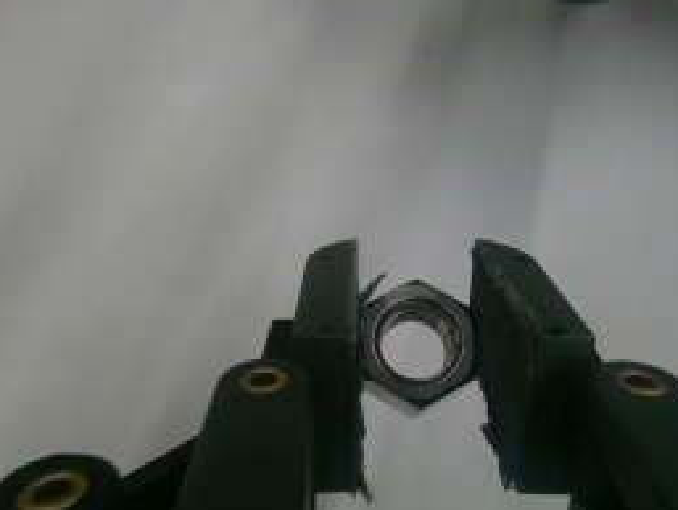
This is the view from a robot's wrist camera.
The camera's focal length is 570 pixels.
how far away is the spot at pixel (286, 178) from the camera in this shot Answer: 18.3 cm
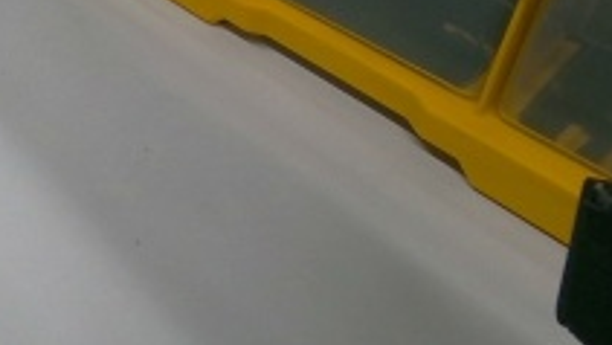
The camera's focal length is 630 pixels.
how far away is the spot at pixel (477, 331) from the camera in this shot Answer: 21.0 cm
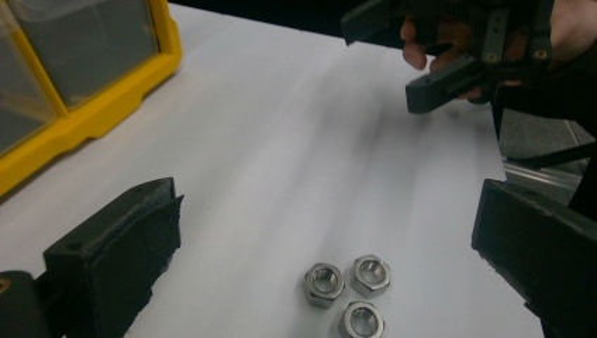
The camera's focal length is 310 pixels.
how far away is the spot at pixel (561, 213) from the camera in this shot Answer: 6.8 cm
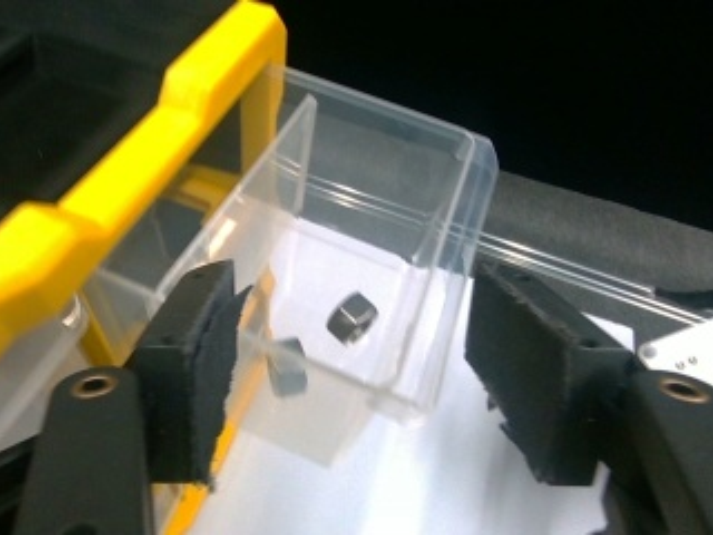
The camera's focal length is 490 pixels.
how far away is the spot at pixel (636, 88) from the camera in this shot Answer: 120.0 cm
